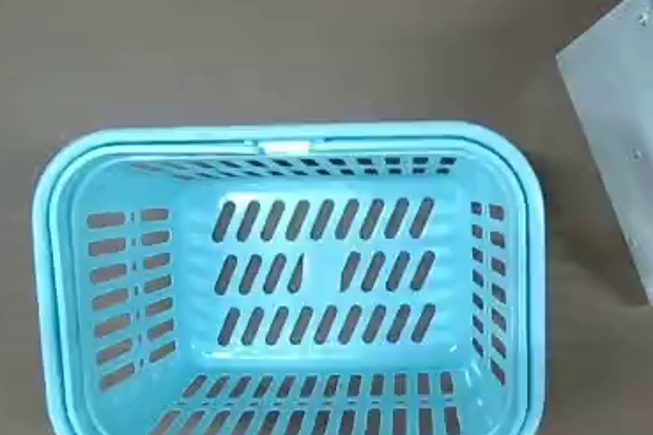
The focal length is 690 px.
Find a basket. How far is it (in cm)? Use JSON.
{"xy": [284, 306], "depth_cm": 61.4}
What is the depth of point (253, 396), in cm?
54.9
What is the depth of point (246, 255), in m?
0.610
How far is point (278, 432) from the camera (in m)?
0.485
